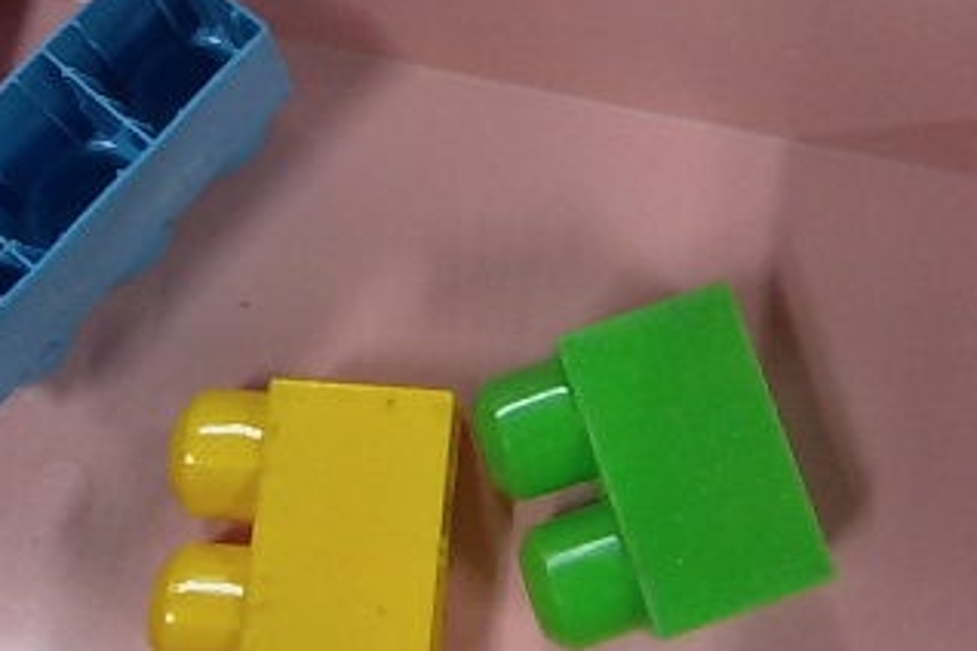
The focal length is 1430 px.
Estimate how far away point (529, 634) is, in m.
0.31
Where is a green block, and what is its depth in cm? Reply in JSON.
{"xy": [652, 406], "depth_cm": 28.7}
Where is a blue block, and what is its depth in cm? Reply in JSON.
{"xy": [50, 198], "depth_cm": 30.2}
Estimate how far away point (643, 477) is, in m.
0.28
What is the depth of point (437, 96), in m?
0.34
